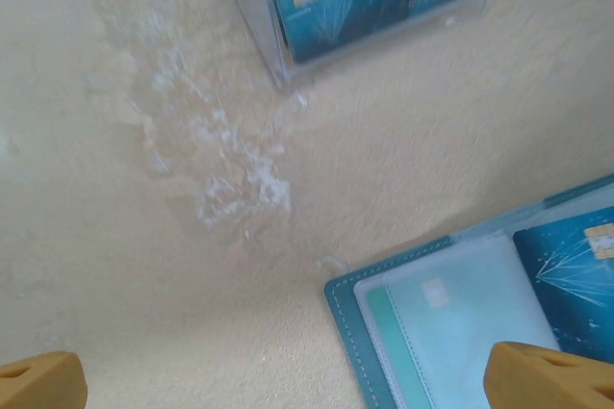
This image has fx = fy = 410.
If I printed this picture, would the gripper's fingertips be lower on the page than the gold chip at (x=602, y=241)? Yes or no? Yes.
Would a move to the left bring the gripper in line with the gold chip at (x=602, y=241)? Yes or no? no
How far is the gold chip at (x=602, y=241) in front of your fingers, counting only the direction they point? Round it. The gold chip at (x=602, y=241) is 6 centimeters ahead.
